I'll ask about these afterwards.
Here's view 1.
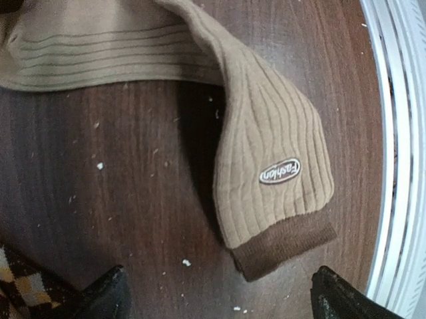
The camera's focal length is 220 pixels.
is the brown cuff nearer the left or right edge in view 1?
right
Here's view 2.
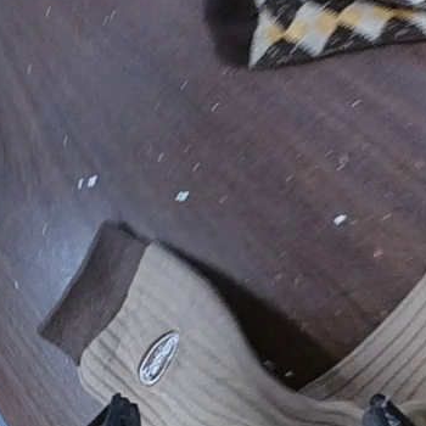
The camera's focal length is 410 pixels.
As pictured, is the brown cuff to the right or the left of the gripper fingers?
left
